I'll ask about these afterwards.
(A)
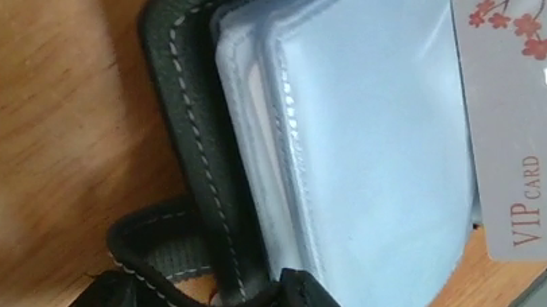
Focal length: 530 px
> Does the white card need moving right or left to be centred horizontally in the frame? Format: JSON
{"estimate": "left"}
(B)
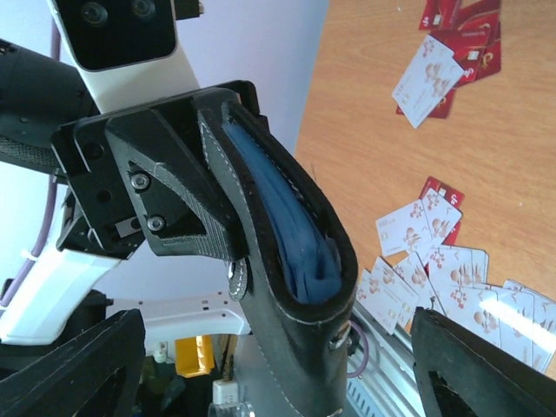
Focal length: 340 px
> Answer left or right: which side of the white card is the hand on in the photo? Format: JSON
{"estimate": "left"}
